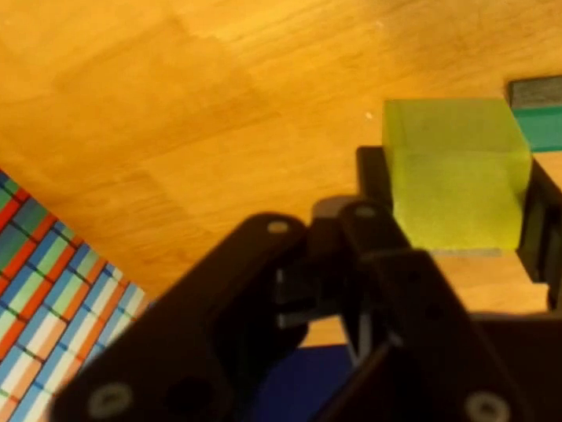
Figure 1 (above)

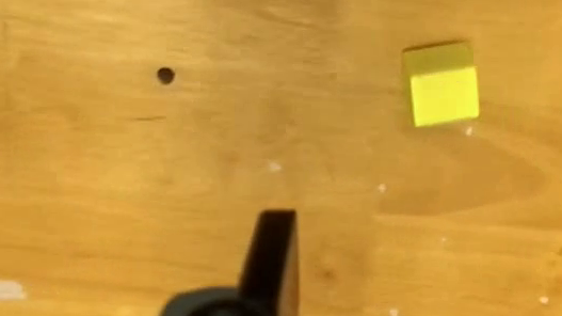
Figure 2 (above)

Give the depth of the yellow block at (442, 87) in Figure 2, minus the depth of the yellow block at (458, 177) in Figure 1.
24.7 centimetres
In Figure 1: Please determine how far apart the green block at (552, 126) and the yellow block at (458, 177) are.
21.0 centimetres
